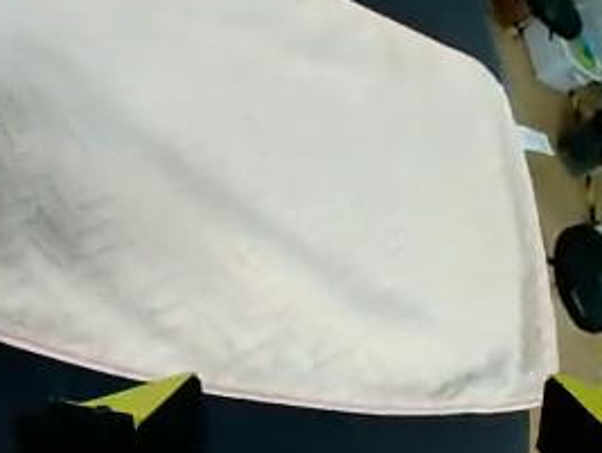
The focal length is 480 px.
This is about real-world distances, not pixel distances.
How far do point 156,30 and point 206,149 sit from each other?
105mm

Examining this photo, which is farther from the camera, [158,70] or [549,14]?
[549,14]

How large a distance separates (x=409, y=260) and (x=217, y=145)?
0.523 feet

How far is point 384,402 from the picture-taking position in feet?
0.964

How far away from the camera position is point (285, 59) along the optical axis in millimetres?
358

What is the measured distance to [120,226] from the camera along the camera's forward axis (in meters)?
0.267

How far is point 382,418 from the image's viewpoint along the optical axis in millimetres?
299

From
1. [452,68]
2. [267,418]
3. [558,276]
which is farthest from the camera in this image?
[558,276]

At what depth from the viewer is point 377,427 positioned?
0.296 metres

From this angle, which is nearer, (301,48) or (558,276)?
(301,48)

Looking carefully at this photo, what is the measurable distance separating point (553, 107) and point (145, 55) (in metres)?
2.001

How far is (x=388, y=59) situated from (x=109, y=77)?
24.1cm

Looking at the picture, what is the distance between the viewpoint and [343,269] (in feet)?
1.042

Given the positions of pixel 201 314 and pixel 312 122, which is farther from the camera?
pixel 312 122

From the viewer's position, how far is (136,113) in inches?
11.59

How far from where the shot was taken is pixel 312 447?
0.274 m

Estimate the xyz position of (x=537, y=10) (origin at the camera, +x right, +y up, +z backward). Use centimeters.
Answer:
(74.4, 71.3, -128.7)

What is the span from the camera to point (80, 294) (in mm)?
244

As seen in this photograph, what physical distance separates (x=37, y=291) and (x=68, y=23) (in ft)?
0.618

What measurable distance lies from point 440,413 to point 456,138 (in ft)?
0.788

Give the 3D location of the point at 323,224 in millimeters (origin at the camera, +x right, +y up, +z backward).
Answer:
(15, 2, -323)

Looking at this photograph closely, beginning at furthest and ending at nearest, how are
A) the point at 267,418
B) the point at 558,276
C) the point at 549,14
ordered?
the point at 549,14 → the point at 558,276 → the point at 267,418

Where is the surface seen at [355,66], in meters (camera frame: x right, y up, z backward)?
(0.043, 0.135, -0.384)
